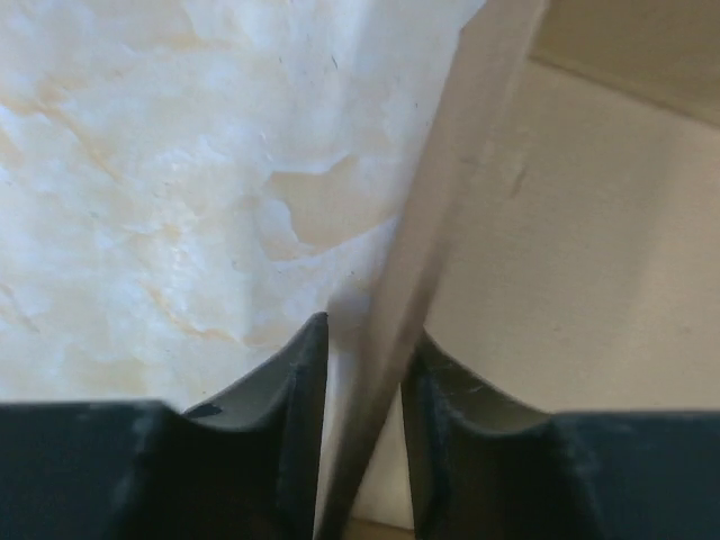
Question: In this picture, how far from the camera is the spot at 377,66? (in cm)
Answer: ~13.7 cm

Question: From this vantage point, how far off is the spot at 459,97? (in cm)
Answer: ~13.5 cm

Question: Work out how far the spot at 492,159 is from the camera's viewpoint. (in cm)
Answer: ~14.1 cm

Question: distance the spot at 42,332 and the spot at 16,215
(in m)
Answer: ~0.041 m

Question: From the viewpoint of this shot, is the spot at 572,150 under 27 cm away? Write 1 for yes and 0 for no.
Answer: 1

